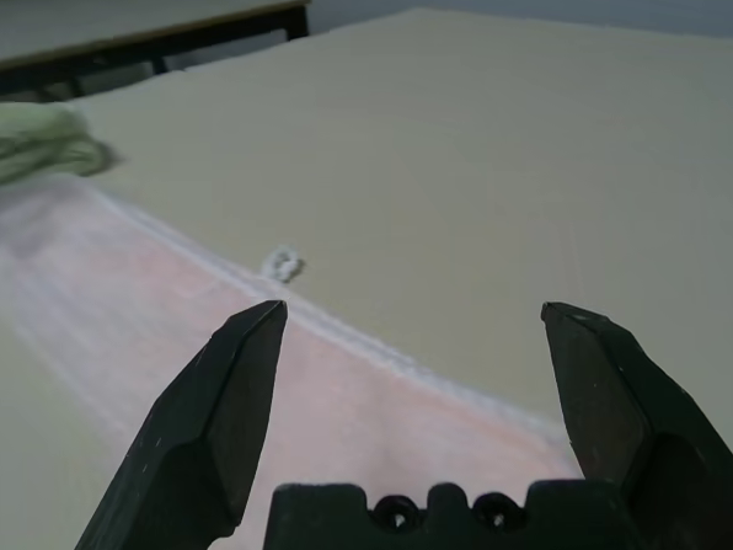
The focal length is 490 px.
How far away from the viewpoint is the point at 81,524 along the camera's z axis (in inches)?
7.29

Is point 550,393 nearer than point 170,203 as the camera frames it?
Yes

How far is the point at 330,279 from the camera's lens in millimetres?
306

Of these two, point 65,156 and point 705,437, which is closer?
point 705,437

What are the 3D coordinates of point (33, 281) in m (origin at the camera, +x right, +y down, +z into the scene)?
(-0.217, 0.004, 0.310)

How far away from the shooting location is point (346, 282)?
0.305 metres

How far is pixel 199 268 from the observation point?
314 mm

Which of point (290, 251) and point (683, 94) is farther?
point (683, 94)

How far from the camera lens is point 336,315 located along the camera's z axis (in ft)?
0.915

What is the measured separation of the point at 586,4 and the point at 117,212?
977 mm

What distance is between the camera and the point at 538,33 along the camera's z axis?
87.7 centimetres

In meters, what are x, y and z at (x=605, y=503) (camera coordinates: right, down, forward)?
(0.031, 0.030, 0.061)

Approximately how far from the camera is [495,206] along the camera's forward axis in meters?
0.376

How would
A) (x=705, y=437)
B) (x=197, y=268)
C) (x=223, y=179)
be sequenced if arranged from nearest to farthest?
(x=705, y=437), (x=197, y=268), (x=223, y=179)

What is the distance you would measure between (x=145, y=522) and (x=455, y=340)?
0.694 feet

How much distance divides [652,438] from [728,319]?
24.9cm

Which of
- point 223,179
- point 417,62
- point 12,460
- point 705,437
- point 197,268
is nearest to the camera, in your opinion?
point 705,437

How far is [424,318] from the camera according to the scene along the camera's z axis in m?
0.276

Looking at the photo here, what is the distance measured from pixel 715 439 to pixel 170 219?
1.226 ft

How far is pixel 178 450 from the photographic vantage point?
7.4cm

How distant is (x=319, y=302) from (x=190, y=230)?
13.7 cm

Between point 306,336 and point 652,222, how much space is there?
26.6 cm

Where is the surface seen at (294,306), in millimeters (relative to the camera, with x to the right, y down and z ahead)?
(-42, 19, 285)
